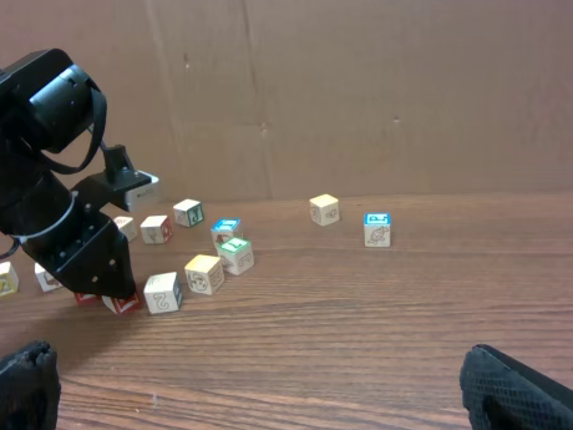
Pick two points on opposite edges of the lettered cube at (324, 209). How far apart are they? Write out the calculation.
Physical size ≈ 4.1 cm
Opposite edges: (323, 195), (326, 224)
Size in the image = sqrt((326 - 323)^2 + (224 - 195)^2) = 29 px
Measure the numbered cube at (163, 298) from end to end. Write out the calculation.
Physical size ≈ 4.0 cm
Opposite edges: (159, 274), (166, 312)
Size in the image = sqrt((166 - 159)^2 + (312 - 274)^2) = 39 px
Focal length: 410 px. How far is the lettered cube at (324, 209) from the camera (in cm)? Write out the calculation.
Distance = focal length * physical size / size in the image = 410 * 4.1 / 29 = 58.0 cm
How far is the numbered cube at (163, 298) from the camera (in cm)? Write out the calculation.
Distance = focal length * physical size / size in the image = 410 * 4.0 / 39 = 42.1 cm
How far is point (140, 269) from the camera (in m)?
0.510
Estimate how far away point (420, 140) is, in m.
0.571
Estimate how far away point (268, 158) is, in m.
0.633
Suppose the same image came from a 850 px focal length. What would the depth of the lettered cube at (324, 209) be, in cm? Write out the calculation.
Distance = focal length * physical size / size in the image = 850 * 4.1 / 29 = 120.2 cm
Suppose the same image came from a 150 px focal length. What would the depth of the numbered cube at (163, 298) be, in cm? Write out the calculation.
Distance = focal length * physical size / size in the image = 150 * 4.0 / 39 = 15.4 cm
